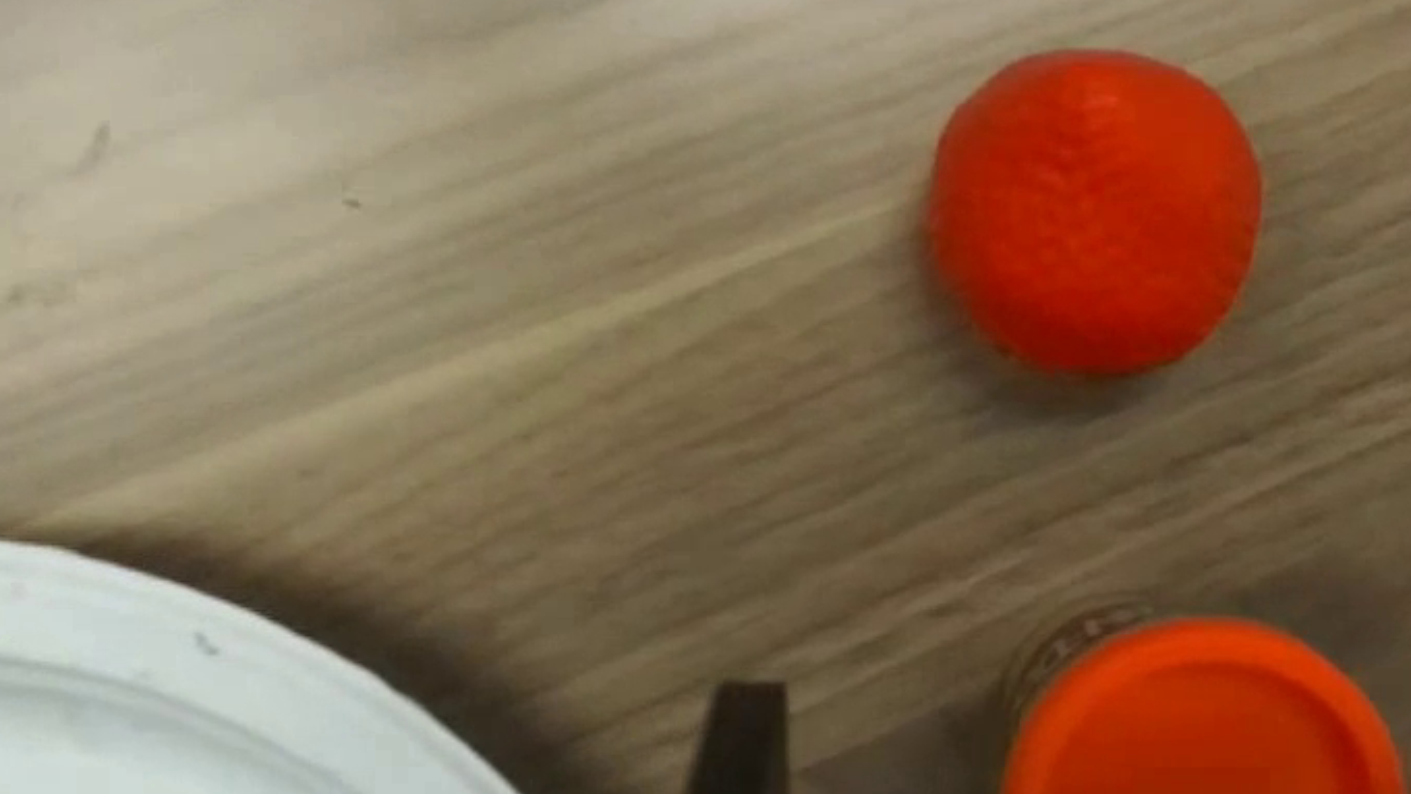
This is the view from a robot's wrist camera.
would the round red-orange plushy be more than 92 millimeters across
no
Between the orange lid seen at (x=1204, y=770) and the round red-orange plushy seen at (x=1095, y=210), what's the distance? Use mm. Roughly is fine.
71 millimeters
